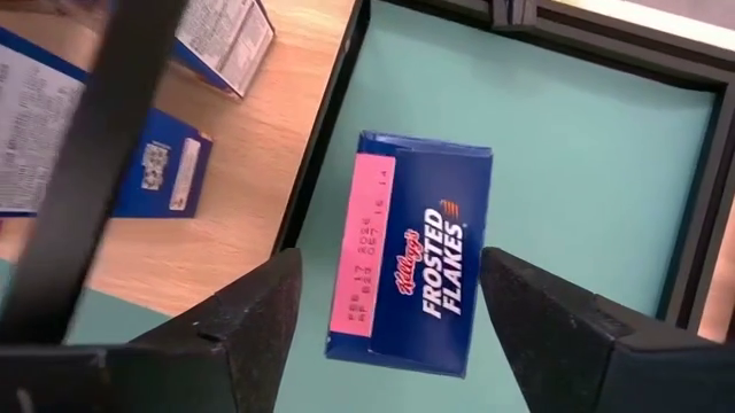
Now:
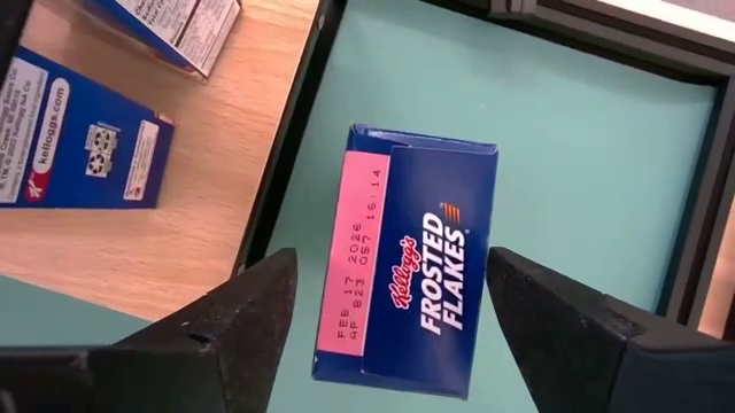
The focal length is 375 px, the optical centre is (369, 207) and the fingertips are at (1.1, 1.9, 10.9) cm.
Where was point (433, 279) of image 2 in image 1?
[434, 268]
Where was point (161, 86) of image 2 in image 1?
[202, 106]
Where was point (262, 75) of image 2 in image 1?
[293, 95]
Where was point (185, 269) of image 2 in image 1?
[218, 273]
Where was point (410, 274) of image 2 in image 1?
[413, 264]
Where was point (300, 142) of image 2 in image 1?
[325, 157]
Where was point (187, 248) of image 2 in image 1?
[221, 254]
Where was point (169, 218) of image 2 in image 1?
[206, 227]
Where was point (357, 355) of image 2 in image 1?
[365, 335]
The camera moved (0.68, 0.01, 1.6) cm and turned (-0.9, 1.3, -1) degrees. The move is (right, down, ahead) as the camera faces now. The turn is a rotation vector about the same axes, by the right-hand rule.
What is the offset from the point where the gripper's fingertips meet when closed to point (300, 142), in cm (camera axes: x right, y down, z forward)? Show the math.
Same point in image 1: (325, 157)
Lens distortion: small, but the shift is too small to rely on once the turn is undone
Depth ≈ 22.5 cm
Right of the camera = (x − centre x) × depth / focal length = (300 − 369) × 22.5 / 375 = -4.1 cm
Down from the camera = (y − centre y) × depth / focal length = (142 − 207) × 22.5 / 375 = -3.9 cm
Offset = (right, down, depth) − fingertips = (-4.1, -3.9, 22.5) − (1.1, 1.9, 10.9) = (-5.2, -5.8, 11.6) cm
Between the fingers? no
